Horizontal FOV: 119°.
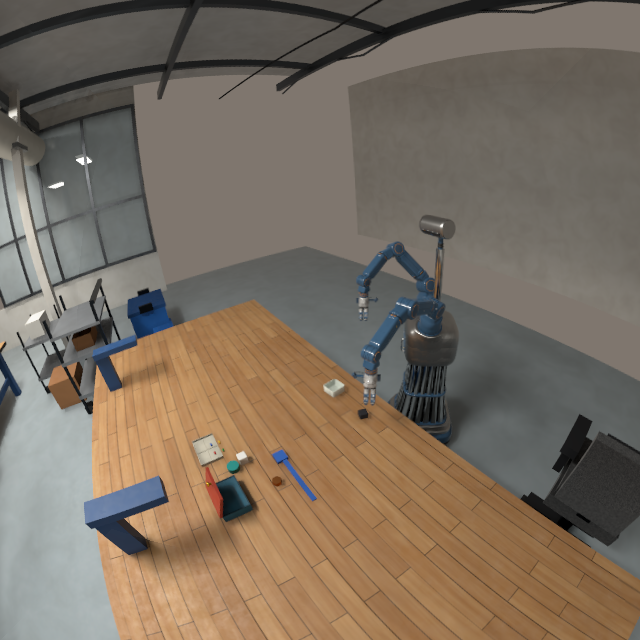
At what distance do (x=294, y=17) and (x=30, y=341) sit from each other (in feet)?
18.501

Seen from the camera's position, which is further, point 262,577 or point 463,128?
point 463,128

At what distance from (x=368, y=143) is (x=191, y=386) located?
7.552 m

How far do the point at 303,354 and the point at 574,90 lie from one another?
5.706m

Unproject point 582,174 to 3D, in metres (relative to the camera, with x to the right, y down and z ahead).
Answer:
(4.208, -2.332, 3.285)

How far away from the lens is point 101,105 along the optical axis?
378.6 centimetres

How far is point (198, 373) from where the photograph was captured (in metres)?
1.998

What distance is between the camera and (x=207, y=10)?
2.243 m

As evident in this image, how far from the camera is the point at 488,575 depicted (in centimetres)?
71.7

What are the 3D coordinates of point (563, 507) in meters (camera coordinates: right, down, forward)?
(1.273, 0.980, 1.043)

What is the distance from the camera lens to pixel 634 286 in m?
3.067

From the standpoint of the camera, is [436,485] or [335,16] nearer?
[436,485]

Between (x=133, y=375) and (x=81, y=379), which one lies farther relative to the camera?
(x=81, y=379)

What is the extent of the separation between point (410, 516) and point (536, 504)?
124.7 centimetres

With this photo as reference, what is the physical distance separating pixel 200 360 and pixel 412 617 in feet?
6.640

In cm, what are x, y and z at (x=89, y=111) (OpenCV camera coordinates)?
(-433.3, -392.0, 370.0)

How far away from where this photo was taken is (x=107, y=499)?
78.5 centimetres

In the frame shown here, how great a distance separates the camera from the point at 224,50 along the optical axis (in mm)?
3605

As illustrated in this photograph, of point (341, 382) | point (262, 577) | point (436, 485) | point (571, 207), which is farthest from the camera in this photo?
point (571, 207)

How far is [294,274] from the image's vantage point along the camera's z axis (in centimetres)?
601.1

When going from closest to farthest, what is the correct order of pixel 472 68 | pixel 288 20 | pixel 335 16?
pixel 335 16
pixel 288 20
pixel 472 68

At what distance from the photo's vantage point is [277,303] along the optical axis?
190.53 inches

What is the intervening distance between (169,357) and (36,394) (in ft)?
9.784
